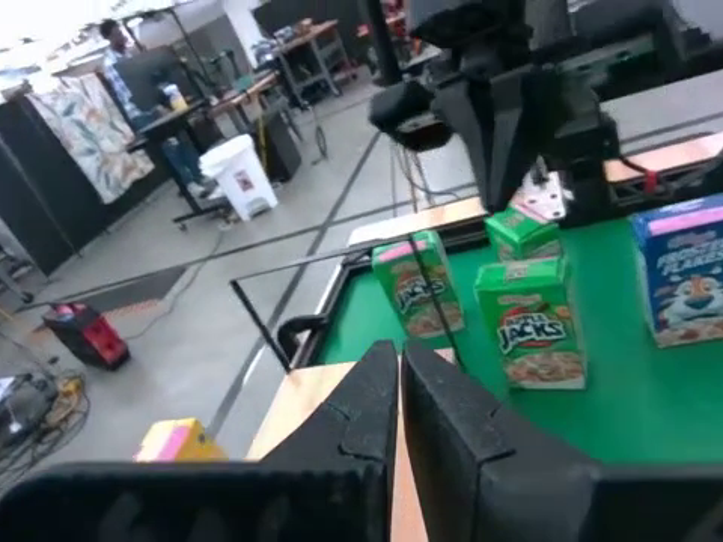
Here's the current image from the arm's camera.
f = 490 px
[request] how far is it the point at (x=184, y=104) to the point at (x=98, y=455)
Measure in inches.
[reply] Looks like 114.3 in.
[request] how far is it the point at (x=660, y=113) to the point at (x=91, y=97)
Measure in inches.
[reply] Looks like 218.8 in.
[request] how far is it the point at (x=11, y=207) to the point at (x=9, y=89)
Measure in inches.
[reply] Looks like 47.6 in.
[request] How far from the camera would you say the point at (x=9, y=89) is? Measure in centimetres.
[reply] That's 481.7 cm.
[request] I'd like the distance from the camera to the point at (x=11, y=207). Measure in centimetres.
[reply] 469.4 cm or so.
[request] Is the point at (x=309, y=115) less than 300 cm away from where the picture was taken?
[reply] No.
